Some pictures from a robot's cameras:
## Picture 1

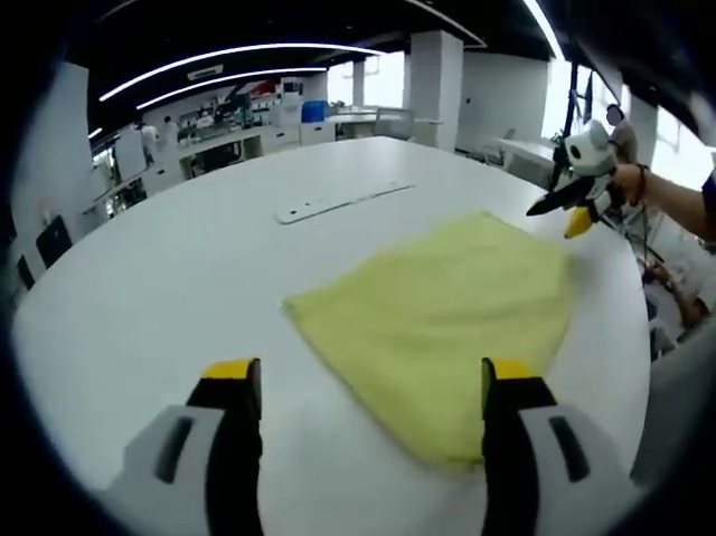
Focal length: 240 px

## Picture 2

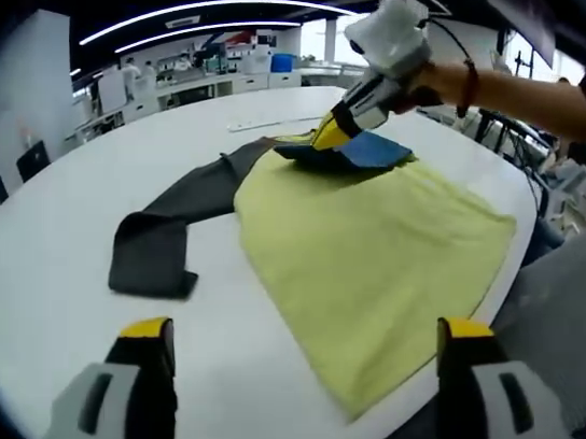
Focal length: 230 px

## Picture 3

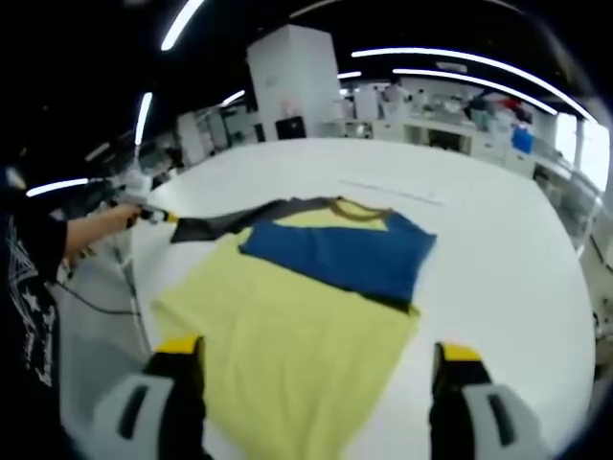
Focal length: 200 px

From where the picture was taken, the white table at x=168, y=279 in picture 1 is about 250 millimeters away.
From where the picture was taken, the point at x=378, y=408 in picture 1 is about 150 millimeters away.
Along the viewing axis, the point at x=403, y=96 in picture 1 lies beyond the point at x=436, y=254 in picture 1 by 3909 millimeters.
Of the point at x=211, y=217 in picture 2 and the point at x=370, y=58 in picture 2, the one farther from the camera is the point at x=211, y=217 in picture 2.
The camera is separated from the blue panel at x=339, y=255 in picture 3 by 302 millimeters.
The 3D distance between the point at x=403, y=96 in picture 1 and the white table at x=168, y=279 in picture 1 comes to 5544 millimeters.
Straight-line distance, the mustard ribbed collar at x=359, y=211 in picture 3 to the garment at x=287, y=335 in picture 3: 275 millimeters.
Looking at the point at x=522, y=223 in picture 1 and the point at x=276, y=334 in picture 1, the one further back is the point at x=522, y=223 in picture 1.
